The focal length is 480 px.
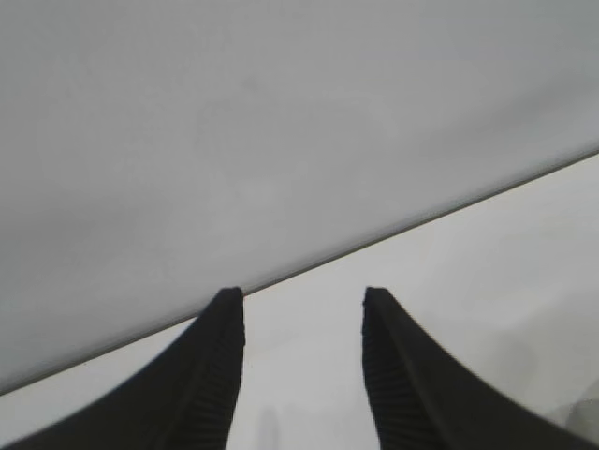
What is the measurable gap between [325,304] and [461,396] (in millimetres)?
291

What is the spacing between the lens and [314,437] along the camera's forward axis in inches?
11.88

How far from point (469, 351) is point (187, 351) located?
304 millimetres

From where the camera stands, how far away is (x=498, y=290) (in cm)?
38.7

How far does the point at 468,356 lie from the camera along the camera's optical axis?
34.6 centimetres

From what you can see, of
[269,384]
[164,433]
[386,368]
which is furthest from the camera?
[269,384]

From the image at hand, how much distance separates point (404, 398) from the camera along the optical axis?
8.5 cm

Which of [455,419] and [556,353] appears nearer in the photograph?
[455,419]

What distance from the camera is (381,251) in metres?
0.401

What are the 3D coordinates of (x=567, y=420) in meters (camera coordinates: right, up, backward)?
(0.177, -0.141, -0.330)

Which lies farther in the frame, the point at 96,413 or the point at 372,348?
the point at 372,348

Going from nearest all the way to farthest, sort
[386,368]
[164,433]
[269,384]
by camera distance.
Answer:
[164,433], [386,368], [269,384]

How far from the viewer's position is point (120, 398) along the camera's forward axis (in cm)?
7.3

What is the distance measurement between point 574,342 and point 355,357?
0.167 m

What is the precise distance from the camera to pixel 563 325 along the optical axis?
37.3 cm

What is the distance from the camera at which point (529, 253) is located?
1.364 feet

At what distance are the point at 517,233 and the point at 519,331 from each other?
0.098 m

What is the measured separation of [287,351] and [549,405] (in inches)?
7.13

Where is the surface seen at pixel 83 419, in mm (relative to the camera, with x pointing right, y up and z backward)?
(-31, -29, -68)

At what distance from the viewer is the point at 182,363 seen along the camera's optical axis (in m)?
0.085

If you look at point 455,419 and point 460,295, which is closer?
point 455,419

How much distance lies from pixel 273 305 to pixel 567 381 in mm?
214

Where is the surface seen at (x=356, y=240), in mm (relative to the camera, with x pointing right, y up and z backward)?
(46, -25, -437)
